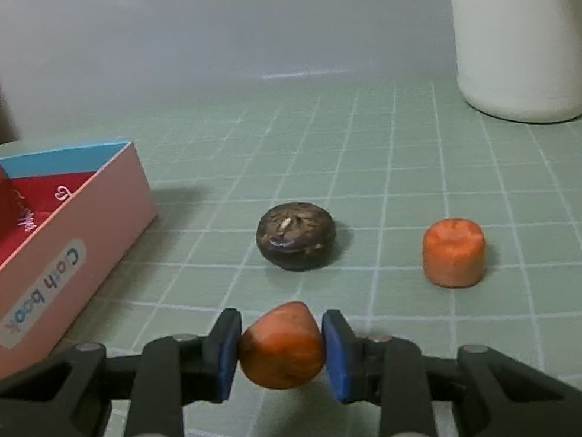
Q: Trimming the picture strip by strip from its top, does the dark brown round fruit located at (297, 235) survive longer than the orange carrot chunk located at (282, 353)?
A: No
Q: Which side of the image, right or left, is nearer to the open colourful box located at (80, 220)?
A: Left
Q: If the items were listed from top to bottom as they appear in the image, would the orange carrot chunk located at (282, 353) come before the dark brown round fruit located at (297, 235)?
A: No
